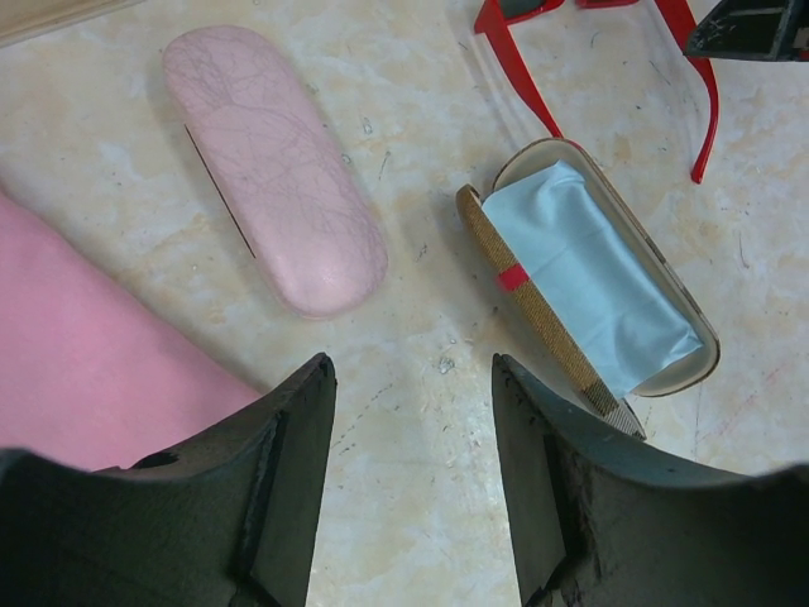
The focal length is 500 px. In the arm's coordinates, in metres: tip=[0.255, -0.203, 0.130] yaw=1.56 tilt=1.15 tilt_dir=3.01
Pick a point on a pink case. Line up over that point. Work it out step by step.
Pink case: pixel (273, 161)
Where the gripper would land: (363, 397)
Error right in the image ≈ -0.050 m
Error up in the image ≈ 0.104 m
Image right, in the arm's axes = (cos(yaw), sin(yaw)) = (cos(1.56), sin(1.56)) = (0.011, 1.000)
Image up, in the arm's axes = (-sin(yaw), cos(yaw)) = (-1.000, 0.011)
Move = error right × image right + error up × image up = -0.050 × (0.011, 1.000) + 0.104 × (-1.000, 0.011) = (-0.105, -0.049) m
Goal = tip + move = (0.255, -0.203) + (-0.105, -0.049) = (0.150, -0.252) m
Distance to move = √((-0.105)² + (-0.049)²) = 0.116 m
Lined up before moving (within 0.02 m)? 0.116 ≥ 0.02, so no
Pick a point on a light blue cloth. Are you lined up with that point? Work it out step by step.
Light blue cloth: pixel (613, 310)
Where the gripper would land: (363, 397)
Error right in the image ≈ 0.139 m
Error up in the image ≈ 0.049 m
Image right, in the arm's axes = (cos(yaw), sin(yaw)) = (cos(1.56), sin(1.56)) = (0.011, 1.000)
Image up, in the arm's axes = (-sin(yaw), cos(yaw)) = (-1.000, 0.011)
Move = error right × image right + error up × image up = 0.139 × (0.011, 1.000) + 0.049 × (-1.000, 0.011) = (-0.047, 0.140) m
Goal = tip + move = (0.255, -0.203) + (-0.047, 0.140) = (0.208, -0.063) m
Distance to move = √((-0.047)² + 0.140²) = 0.148 m
Lined up (within 0.02 m)? 0.148 ≥ 0.02, so no
